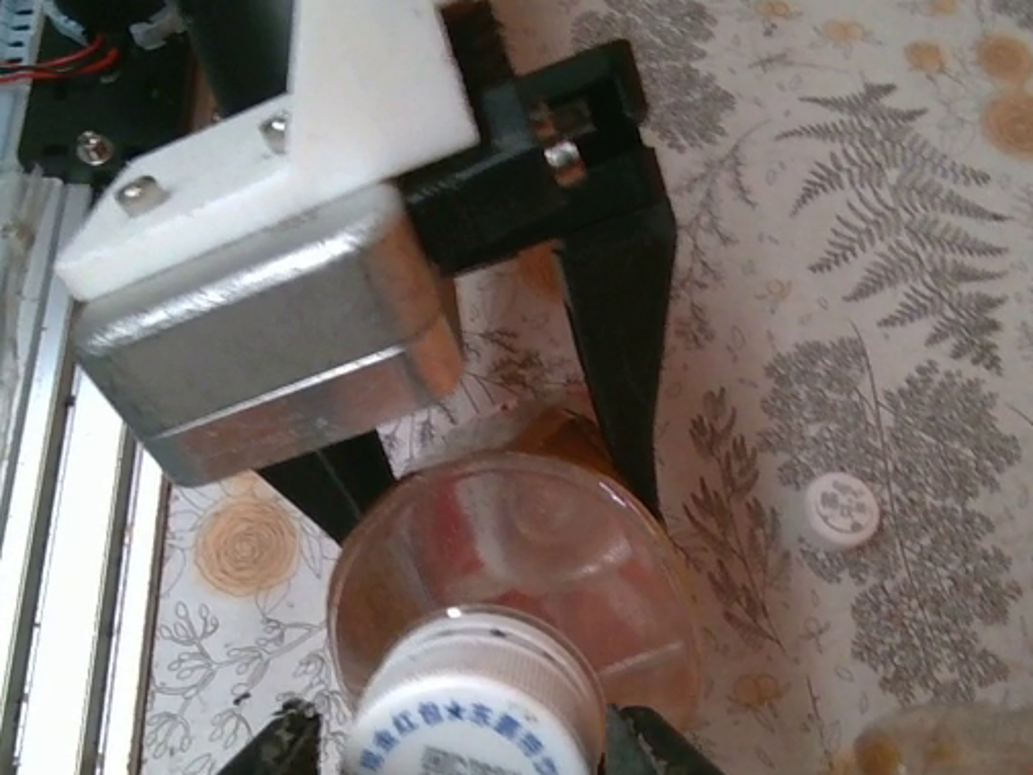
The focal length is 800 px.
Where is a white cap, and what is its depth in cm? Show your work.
Position in the image: (475, 739)
Endpoints: (347, 742), (594, 771)
Size in pixels = √((594 − 347)² + (771 − 742)²) = 249 px
True size ≈ 2.8 cm
Distance = focal length × true size / size in pixels = 800 × 2.8 / 249 = 9.0 cm
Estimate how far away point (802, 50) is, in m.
0.389
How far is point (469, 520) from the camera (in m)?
0.128
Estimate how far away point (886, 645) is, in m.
0.299
